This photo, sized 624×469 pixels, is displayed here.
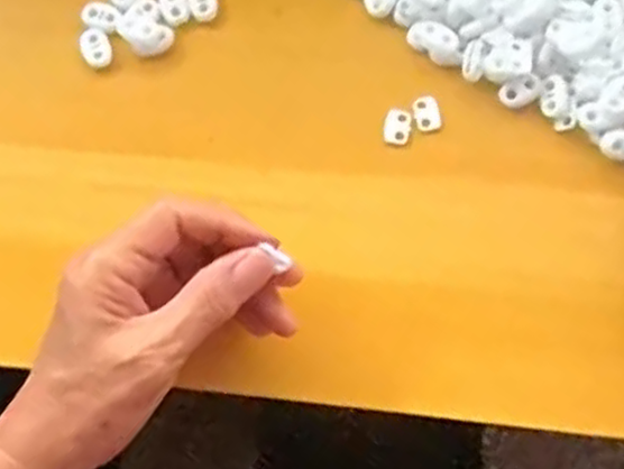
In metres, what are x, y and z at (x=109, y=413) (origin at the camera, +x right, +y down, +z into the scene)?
(-0.079, 0.070, 0.303)

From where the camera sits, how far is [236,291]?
1.057 feet

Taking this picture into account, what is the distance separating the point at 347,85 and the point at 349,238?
8.1 centimetres

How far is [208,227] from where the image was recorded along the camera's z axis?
317 mm

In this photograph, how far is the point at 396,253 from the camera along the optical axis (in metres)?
0.399

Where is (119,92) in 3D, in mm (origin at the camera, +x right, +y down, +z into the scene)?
(-102, -75, 409)

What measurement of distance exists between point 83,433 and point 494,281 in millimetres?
212

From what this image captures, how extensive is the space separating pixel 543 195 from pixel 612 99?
58 mm

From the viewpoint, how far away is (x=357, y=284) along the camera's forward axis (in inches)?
15.69

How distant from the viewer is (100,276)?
0.310 meters

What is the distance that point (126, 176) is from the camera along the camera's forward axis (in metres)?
0.403

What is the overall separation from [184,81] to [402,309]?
0.166 meters

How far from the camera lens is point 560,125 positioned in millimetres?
398

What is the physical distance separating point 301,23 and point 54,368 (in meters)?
0.223

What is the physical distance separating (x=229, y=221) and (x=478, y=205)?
144mm

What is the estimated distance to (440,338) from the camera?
1.302ft

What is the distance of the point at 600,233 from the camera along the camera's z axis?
0.393 metres

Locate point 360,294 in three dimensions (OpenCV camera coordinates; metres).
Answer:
(0.025, 0.031, 0.398)
